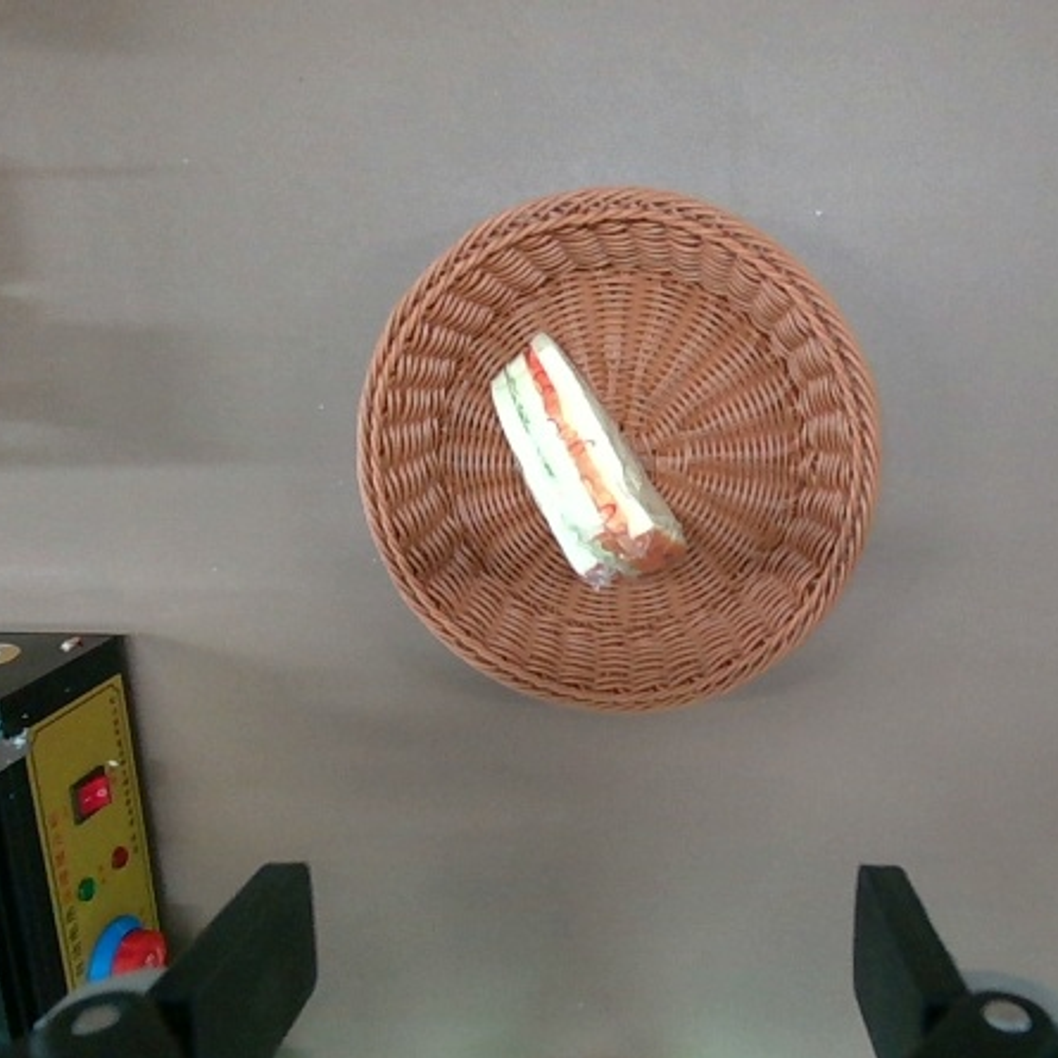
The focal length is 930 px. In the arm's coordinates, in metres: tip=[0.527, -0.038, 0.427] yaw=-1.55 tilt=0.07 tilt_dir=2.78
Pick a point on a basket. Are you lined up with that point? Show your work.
Basket: at (797, 310)
Spot straight below the gripper: (647, 548)
Gap right in the picture ≈ 0.081 m
Gap up in the picture ≈ 0.119 m
Picture right, in the arm's axes = (cos(yaw), sin(yaw)) = (cos(-1.55), sin(-1.55)) = (0.021, -1.000)
Picture up, in the arm's axes = (-sin(yaw), cos(yaw)) = (1.000, 0.021)
Move = gap right × picture right + gap up × picture up = 0.081 × (0.021, -1.000) + 0.119 × (1.000, 0.021) = (0.121, -0.079) m
Goal = tip + move = (0.527, -0.038) + (0.121, -0.079) = (0.648, -0.117) m
Distance to move = √(0.121² + (-0.079)²) = 0.145 m
Lined up (within 0.02 m)? 0.145 ≥ 0.02, so no
